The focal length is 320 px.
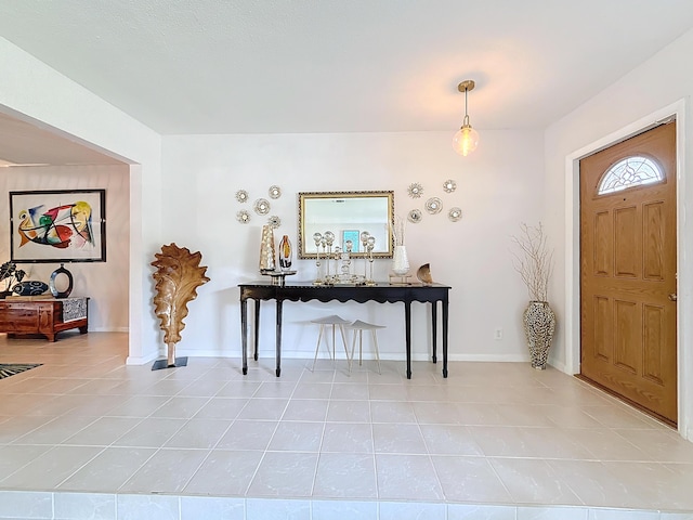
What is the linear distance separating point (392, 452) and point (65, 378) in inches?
117

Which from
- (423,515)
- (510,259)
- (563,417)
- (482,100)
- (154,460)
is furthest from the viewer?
(510,259)

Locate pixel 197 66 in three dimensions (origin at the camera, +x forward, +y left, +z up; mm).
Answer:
(2162, 1006, 1306)

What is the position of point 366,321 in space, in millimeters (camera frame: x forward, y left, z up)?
(3359, -210, -643)

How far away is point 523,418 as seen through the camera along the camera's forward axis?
212 centimetres

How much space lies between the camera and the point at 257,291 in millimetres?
2949

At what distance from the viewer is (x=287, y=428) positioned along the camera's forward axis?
198 centimetres

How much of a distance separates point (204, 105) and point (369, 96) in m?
1.42

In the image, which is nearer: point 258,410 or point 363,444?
point 363,444

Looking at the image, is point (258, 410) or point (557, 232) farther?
point (557, 232)

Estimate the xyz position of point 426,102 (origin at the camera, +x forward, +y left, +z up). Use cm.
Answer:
(265, -66, 130)

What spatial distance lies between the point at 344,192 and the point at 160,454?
2.59 meters

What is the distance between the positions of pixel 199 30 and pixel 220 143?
1.72 m

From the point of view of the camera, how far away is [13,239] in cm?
471

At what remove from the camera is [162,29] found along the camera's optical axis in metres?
1.81

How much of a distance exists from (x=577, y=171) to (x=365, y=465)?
2968mm

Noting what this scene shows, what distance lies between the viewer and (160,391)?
256 centimetres

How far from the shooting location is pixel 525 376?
2.89m

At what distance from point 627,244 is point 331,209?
97.6 inches

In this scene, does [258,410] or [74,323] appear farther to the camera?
[74,323]

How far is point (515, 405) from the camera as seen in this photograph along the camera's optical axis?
7.57 feet

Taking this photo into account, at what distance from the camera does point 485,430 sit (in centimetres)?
196

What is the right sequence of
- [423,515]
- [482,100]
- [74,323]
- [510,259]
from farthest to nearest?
1. [74,323]
2. [510,259]
3. [482,100]
4. [423,515]
